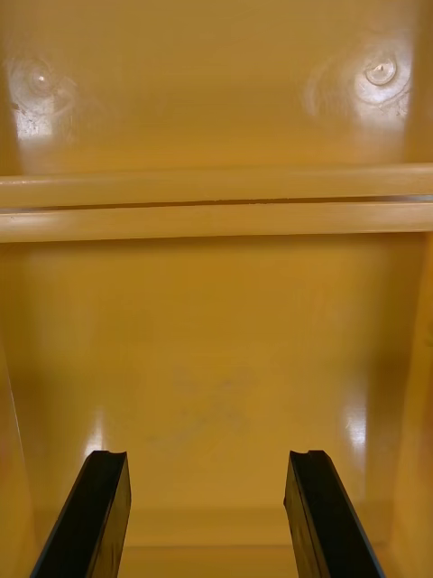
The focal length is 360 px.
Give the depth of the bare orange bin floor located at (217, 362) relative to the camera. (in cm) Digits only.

26.2

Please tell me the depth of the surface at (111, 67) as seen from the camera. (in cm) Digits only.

21.4

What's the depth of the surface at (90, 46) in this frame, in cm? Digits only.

21.1

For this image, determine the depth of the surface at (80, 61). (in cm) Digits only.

21.3

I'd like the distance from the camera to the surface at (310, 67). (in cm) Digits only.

21.5

